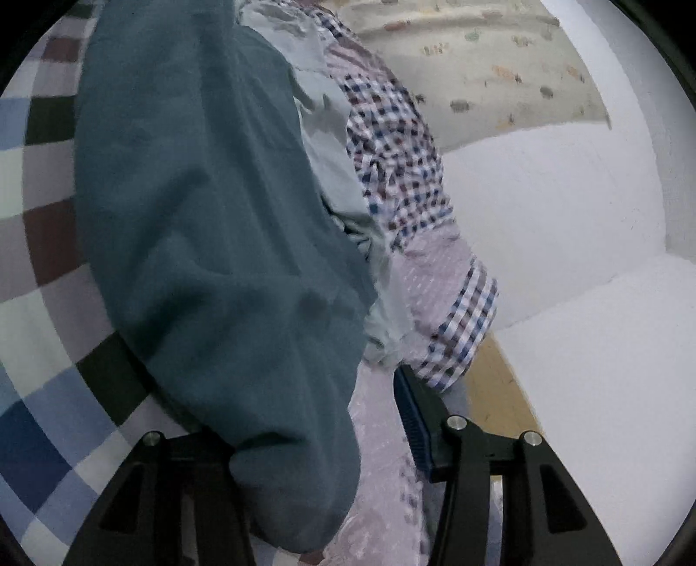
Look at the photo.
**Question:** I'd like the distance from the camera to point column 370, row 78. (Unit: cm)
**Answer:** Approximately 61.7 cm.

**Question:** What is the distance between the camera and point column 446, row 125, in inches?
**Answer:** Approximately 38.8 in.

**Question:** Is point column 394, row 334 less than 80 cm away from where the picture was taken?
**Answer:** Yes.

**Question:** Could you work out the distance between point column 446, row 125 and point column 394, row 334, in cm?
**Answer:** Approximately 111.0 cm.

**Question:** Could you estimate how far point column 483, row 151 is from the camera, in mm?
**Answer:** Approximately 1010 mm.

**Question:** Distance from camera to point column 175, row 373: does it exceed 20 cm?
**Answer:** No.

